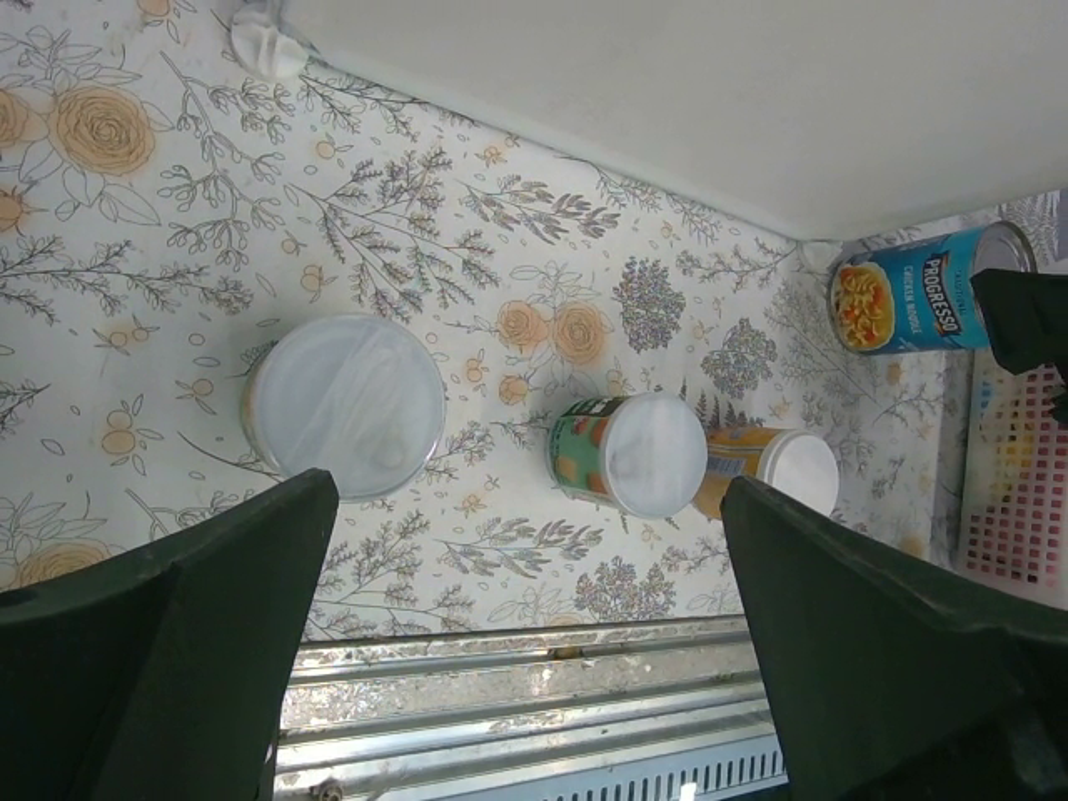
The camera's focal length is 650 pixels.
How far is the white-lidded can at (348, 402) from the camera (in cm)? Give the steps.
Actual span ≈ 7.6 cm
Edges: (257, 366), (438, 439)
Apparent span = √((438 − 257)² + (439 − 366)²) = 195 px
Depth = focal length × actual span ÷ apparent span = 650 × 7.6 ÷ 195 = 25.3 cm
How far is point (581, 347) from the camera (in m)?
0.41
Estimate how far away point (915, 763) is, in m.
0.08
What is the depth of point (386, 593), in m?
0.35
